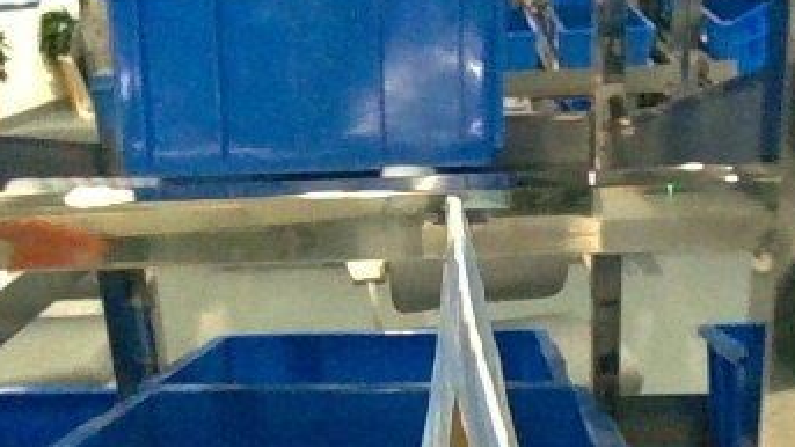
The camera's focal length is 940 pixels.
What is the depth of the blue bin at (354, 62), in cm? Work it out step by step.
Real size ≈ 32.3 cm
Edge pixels: (117, 71), (501, 58)
Size in pixels = √((501 - 117)² + (71 - 58)²) = 384 px
Distance from the camera = focal length × real size / size in pixels = 940 × 32.3 / 384 = 79.1 cm
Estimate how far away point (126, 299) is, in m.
1.275
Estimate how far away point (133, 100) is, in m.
0.795
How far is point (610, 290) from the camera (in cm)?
119.6
